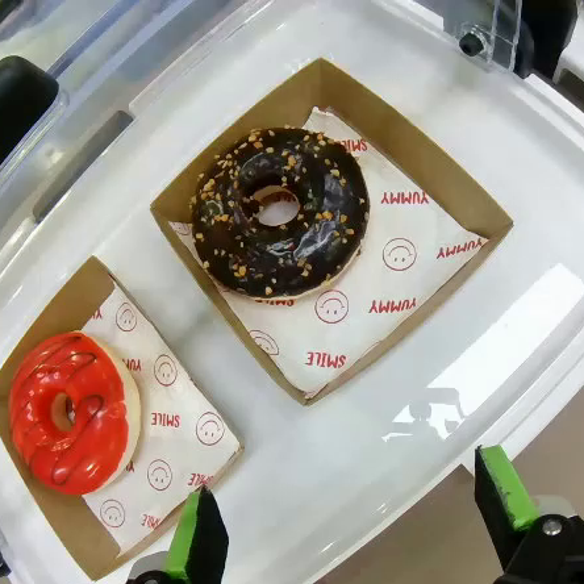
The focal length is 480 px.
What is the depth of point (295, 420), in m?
0.242
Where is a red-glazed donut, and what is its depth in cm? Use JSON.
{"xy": [70, 367], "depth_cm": 24.6}
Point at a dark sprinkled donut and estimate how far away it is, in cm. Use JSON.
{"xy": [263, 262], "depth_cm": 22.7}
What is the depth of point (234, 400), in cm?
25.0
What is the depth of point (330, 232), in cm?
22.3
